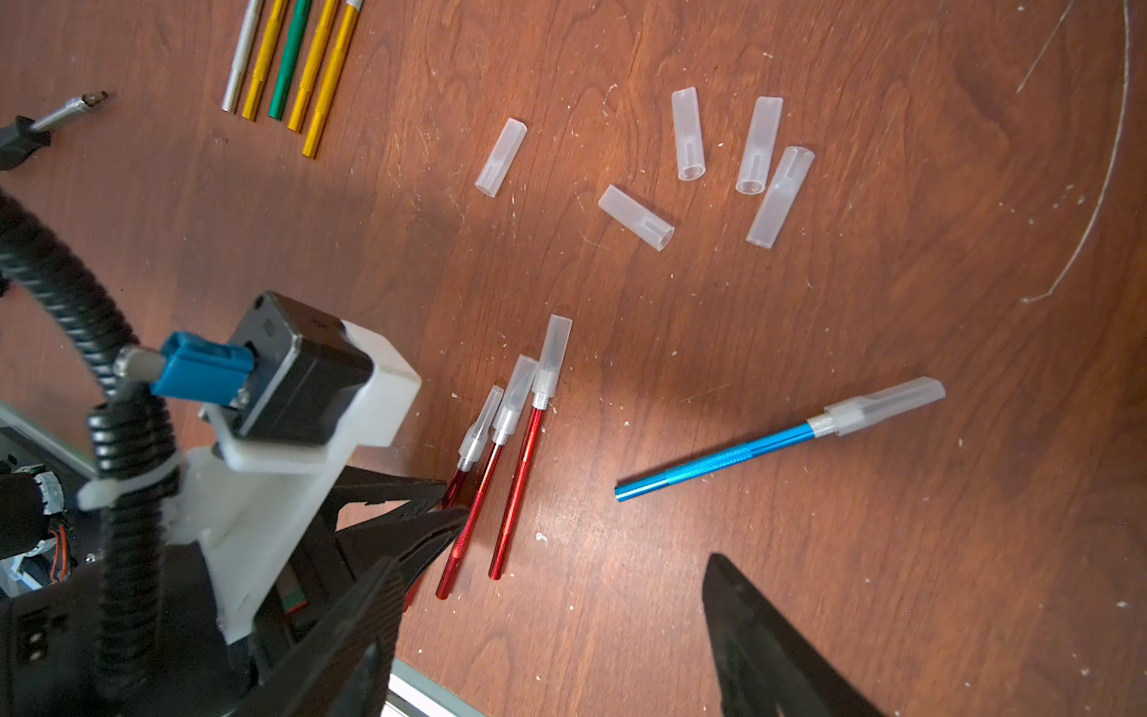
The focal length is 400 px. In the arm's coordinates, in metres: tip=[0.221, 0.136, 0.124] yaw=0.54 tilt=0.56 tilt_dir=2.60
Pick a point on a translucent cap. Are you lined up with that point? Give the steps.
Translucent cap: at (854, 414)
Going straight down, the gripper lands at: (620, 461)
Error right in the picture ≈ 0.101 m
Error up in the picture ≈ 0.029 m
Picture right, in the arm's axes = (cos(yaw), sin(yaw)) = (cos(0.54), sin(0.54)) = (0.858, 0.514)
Picture up, in the arm's axes = (-sin(yaw), cos(yaw)) = (-0.514, 0.858)
Move = error right × picture right + error up × picture up = 0.101 × (0.858, 0.514) + 0.029 × (-0.514, 0.858) = (0.072, 0.077) m
Goal = tip + move = (0.221, 0.136) + (0.072, 0.077) = (0.293, 0.213) m
Length of the move = √(0.072² + 0.077²) = 0.105 m
Lined up (within 0.02 m)? 0.105 ≥ 0.02, so no
